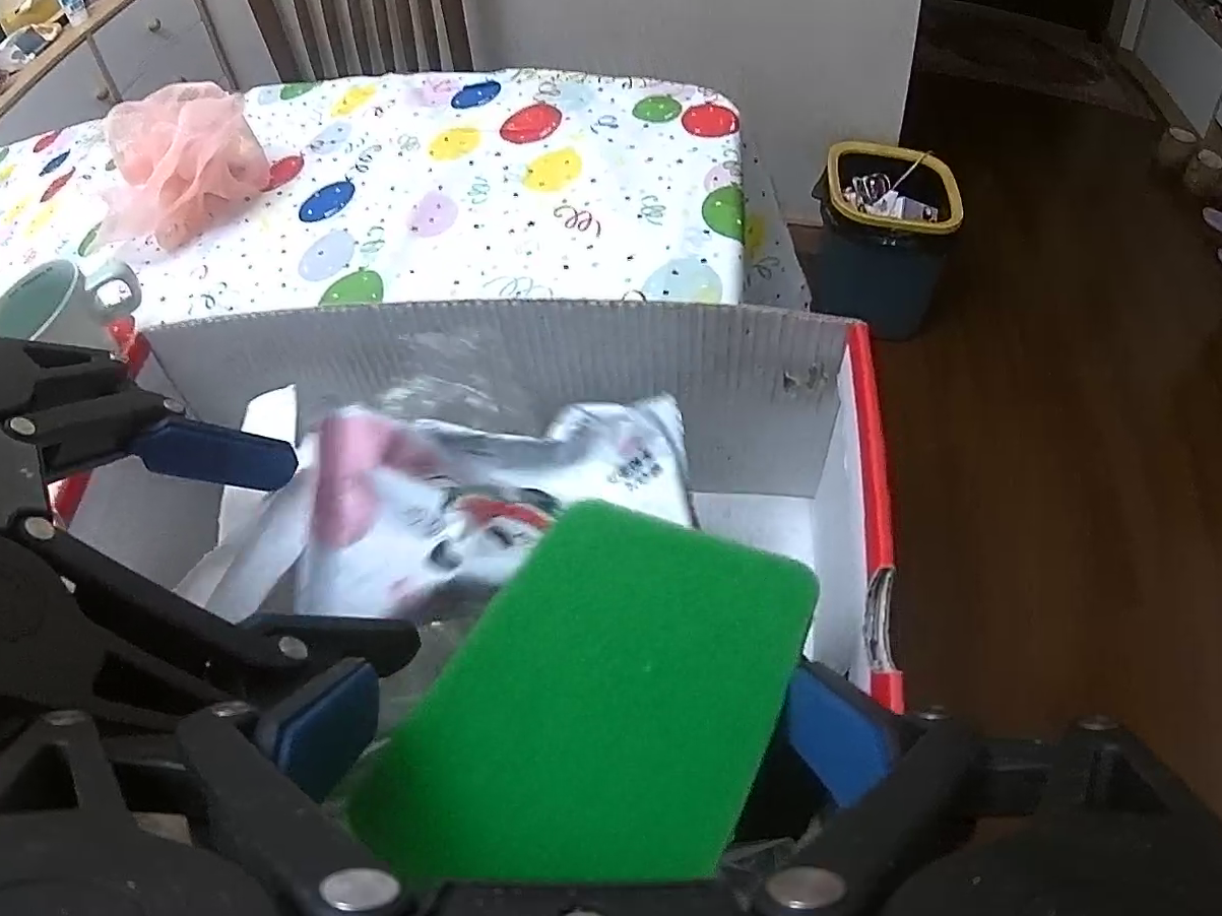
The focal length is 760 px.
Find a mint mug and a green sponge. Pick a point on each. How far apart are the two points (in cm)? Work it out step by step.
Mint mug: pixel (63, 318), depth ≈ 34.1 cm
Green sponge: pixel (593, 735), depth ≈ 12.9 cm
Difference in the image plane ≈ 32.5 cm
Depth difference = 34.1 − 12.9 = 21.2 cm
Total distance = √(difference in the image plane² + depth difference²) = √(32.5² + 21.2²) = 38.8 cm
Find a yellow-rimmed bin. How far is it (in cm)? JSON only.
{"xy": [882, 268], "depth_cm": 116.4}
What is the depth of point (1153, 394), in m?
1.179
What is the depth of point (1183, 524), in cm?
103.2
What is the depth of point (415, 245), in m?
0.430
